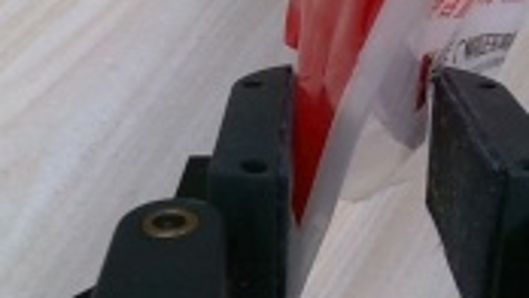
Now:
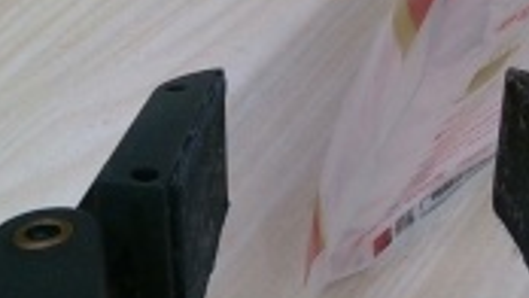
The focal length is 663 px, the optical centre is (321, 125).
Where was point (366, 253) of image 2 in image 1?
out of view
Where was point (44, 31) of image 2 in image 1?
out of view
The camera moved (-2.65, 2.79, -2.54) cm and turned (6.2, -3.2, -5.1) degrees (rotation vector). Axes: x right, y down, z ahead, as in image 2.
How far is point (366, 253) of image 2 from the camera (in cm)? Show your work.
In image 1: out of view, so can't triangulate
Depth by eye ≈ 21.0 cm
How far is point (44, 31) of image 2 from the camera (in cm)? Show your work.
In image 1: out of view, so can't triangulate
Depth by eye ≈ 24.6 cm
